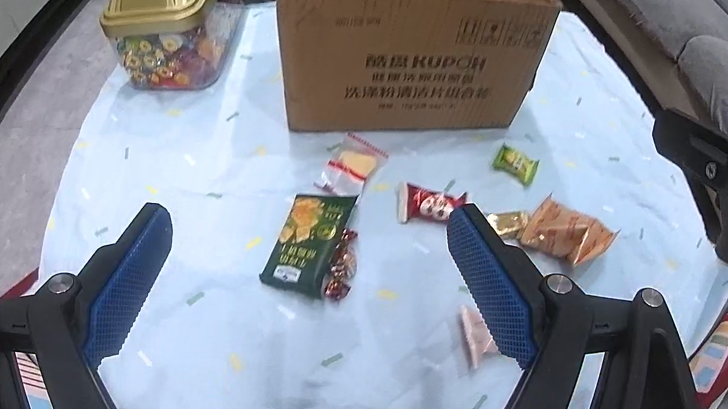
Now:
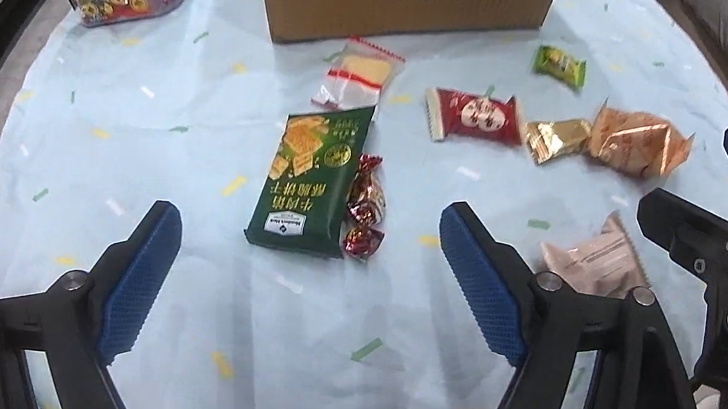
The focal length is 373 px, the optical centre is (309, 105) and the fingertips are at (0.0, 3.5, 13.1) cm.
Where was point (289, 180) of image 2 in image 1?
[292, 244]
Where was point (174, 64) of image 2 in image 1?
[211, 139]
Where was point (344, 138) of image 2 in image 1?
[332, 219]
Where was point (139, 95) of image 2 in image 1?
[182, 161]
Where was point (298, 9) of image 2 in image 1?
[310, 112]
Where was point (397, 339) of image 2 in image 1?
[353, 355]
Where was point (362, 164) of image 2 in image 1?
[344, 236]
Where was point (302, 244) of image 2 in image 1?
[297, 288]
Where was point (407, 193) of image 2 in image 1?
[373, 258]
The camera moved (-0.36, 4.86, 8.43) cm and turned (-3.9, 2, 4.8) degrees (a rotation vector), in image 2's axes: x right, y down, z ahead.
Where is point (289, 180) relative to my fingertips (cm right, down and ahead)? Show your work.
Same point in image 1: (292, 244)
Lens distortion: too large to triangulate
Estimated depth ≈ 18.5 cm
Right of the camera = (x - centre x) * depth / focal length = (289 - 309) * 18.5 / 373 = -1.0 cm
Down from the camera = (y - centre y) * depth / focal length = (180 - 105) * 18.5 / 373 = 3.7 cm
From the fingertips = (right, down, depth) - fingertips = (-1.0, 3.7, 18.5) - (0.0, 3.5, 13.1) = (-1.0, 0.2, 5.4) cm
If I closed now, would that point be between the fingertips? no
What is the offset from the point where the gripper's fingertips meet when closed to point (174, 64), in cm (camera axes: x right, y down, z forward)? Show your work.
Same point in image 1: (211, 139)
Lens distortion: too large to triangulate
Estimated depth ≈ 27.1 cm
Right of the camera ≈ -10.3 cm
Down from the camera ≈ -3.1 cm
From the fingertips = (right, down, depth) - fingertips = (-10.3, -3.1, 27.1) - (0.0, 3.5, 13.1) = (-10.3, -6.6, 14.0) cm
If I closed now, would that point be between the fingertips? no
